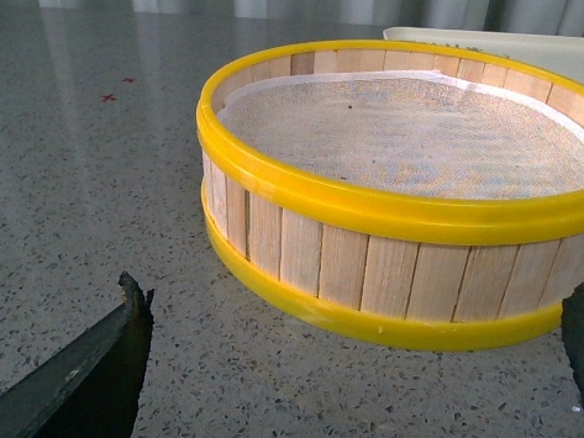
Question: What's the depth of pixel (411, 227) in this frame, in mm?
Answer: 165 mm.

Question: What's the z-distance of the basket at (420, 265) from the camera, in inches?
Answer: 6.8 in.

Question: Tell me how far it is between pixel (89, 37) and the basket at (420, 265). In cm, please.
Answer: 56.1 cm.

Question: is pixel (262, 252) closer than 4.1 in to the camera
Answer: No.

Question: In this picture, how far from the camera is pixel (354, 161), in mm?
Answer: 273 mm.

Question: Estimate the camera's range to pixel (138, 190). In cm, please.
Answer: 29.2 cm.

